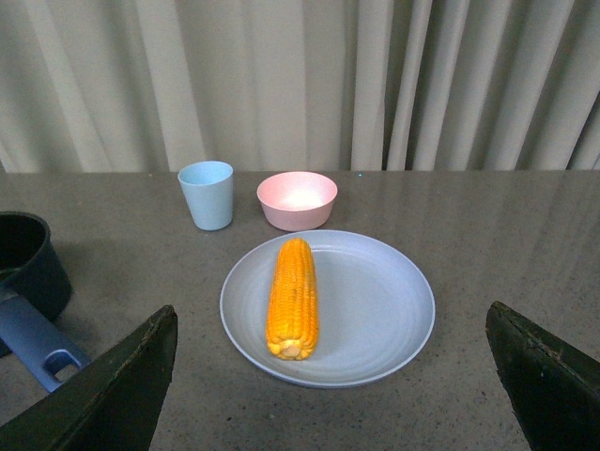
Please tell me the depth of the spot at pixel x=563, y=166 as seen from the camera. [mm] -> 697 millimeters
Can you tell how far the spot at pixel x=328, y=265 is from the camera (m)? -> 0.465 meters
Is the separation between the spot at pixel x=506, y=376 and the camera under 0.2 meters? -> Yep
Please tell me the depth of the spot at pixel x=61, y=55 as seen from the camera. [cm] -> 59.5 centimeters
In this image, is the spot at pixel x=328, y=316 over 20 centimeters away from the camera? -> Yep
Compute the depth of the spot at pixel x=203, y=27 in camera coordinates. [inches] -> 23.3 inches
